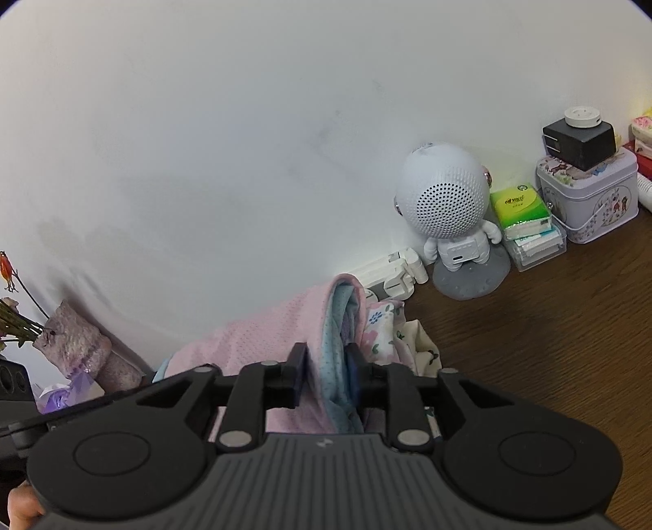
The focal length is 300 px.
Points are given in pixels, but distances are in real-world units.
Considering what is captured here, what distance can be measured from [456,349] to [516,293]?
0.074 meters

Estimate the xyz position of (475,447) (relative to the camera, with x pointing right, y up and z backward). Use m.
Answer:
(0.031, -0.035, -0.050)

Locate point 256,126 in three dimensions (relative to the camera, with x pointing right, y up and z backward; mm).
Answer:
(-67, 142, -261)

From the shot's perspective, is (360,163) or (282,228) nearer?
(360,163)

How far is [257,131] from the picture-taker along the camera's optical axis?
0.265 metres

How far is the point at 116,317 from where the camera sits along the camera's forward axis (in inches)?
18.80

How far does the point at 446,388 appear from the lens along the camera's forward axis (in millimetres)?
77

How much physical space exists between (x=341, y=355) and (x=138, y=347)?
22.53 inches

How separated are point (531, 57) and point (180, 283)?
1.648 ft

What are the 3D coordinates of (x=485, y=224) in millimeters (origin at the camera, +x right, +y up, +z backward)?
(144, 47, -246)

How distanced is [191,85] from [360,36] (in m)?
0.166

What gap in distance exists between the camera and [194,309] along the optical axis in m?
0.426

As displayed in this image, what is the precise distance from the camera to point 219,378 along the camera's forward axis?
3.39 inches

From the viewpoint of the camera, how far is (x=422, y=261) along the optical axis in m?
0.322

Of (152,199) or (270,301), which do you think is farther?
(270,301)

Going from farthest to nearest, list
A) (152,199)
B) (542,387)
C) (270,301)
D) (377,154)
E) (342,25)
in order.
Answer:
(270,301)
(152,199)
(377,154)
(342,25)
(542,387)

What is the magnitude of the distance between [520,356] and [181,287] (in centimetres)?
41.5

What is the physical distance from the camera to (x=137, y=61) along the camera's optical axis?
21.4 centimetres

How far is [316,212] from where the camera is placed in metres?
0.312

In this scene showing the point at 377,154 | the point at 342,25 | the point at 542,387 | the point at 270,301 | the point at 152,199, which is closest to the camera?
the point at 542,387

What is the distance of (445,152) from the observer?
0.209 metres

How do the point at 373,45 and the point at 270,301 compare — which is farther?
the point at 270,301

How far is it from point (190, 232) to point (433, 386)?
1.111ft
